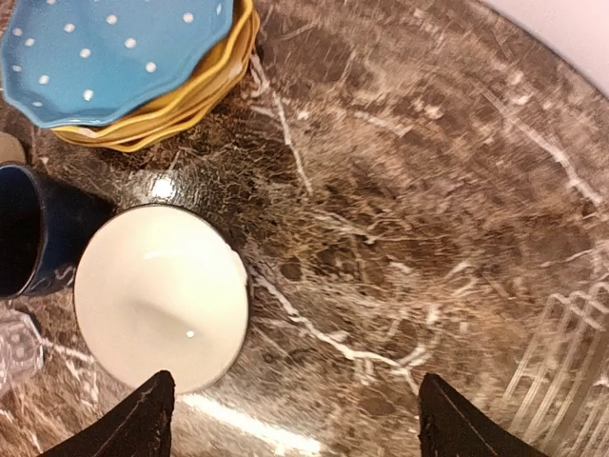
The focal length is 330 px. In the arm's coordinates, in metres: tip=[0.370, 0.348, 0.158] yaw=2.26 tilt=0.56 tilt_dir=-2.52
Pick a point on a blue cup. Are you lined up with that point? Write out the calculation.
Blue cup: at (49, 219)
Going straight down, the gripper lands at: (290, 323)
Gap right in the picture ≈ -0.140 m
Gap up in the picture ≈ 0.066 m
Picture right, in the arm's axes = (cos(yaw), sin(yaw)) = (cos(2.26), sin(2.26)) = (-0.636, 0.772)
Picture up, in the arm's axes = (-sin(yaw), cos(yaw)) = (-0.772, -0.636)
Move = gap right · picture right + gap up · picture up = -0.140 · (-0.636, 0.772) + 0.066 · (-0.772, -0.636) = (0.038, -0.150) m
Target = tip + move = (0.370, 0.348) + (0.038, -0.150) = (0.408, 0.198) m
Distance to move = √(0.038² + (-0.150)²) = 0.155 m
Lined up (within 0.02 m)? 0.155 ≥ 0.02, so no
